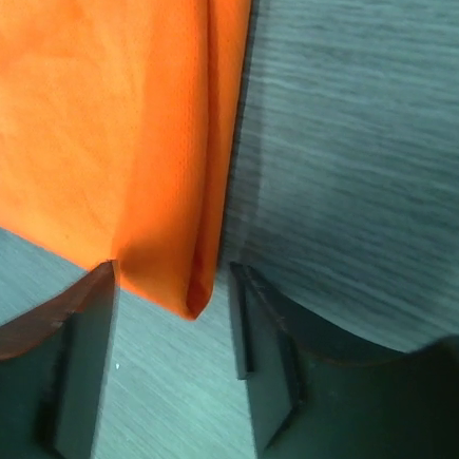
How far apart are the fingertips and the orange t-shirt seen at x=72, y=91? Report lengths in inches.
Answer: 3.1 inches
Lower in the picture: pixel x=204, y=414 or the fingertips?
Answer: pixel x=204, y=414
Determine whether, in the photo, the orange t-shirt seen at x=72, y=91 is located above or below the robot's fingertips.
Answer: above
